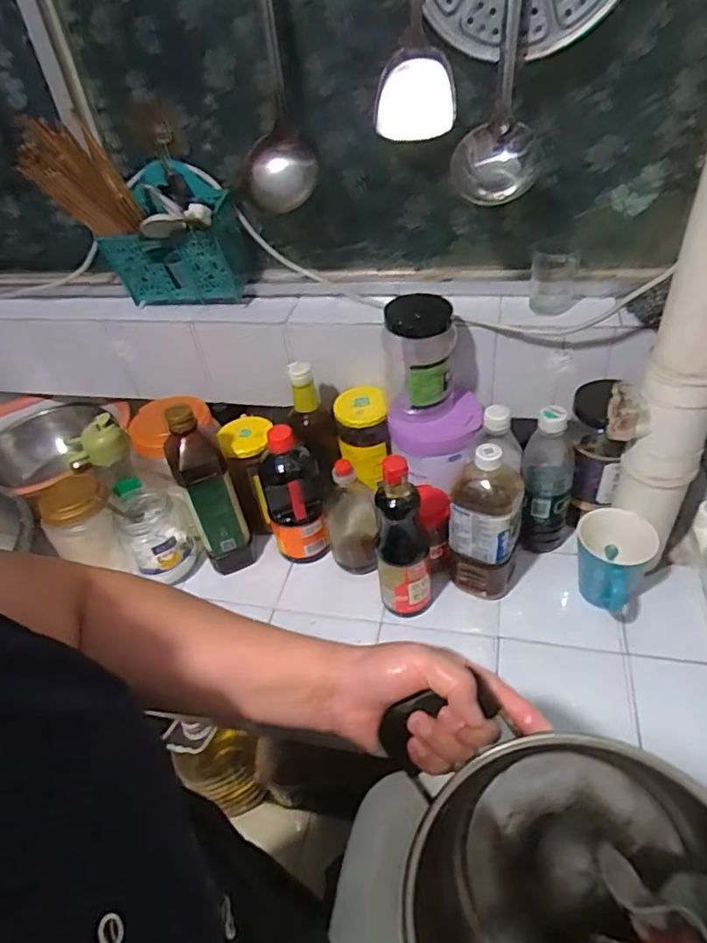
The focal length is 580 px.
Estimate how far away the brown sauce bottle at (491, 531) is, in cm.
71.5
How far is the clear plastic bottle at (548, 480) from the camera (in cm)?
75.6
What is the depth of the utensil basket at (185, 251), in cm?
82.6
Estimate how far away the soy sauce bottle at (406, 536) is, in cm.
69.0
